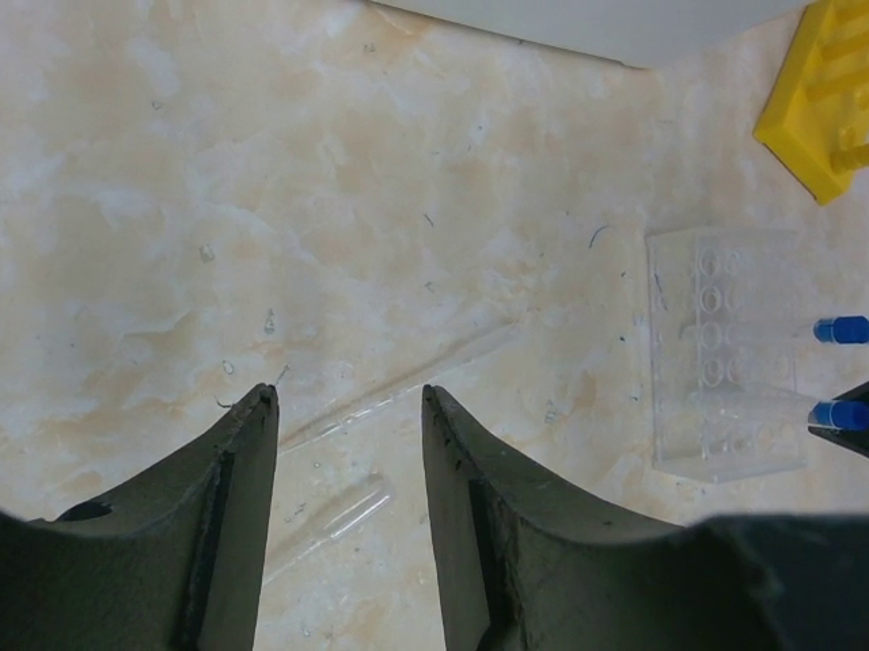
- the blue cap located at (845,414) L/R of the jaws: right
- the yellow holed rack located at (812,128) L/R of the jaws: right
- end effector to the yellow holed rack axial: 0.25 meters
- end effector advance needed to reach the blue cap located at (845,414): 0.06 meters
